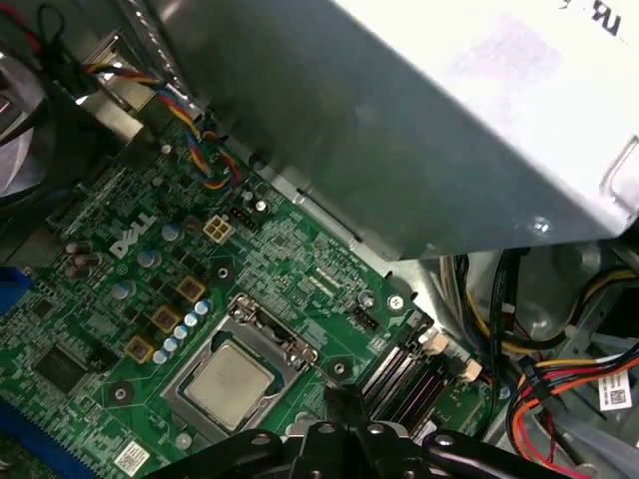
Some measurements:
Measured in 3D, the distance from the spot at x=418, y=343 to the grey box at x=419, y=131 is 14 cm.
Weighing the spot at x=38, y=177 against the grey box at x=419, y=131 for camera distance, the nearer is the grey box at x=419, y=131.
Of the spot at x=99, y=346 and the spot at x=386, y=59, the one sitting further away is the spot at x=99, y=346.
The spot at x=106, y=295 sits 19 cm from the camera.
The photo places the spot at x=363, y=86 at a depth of 8 cm.
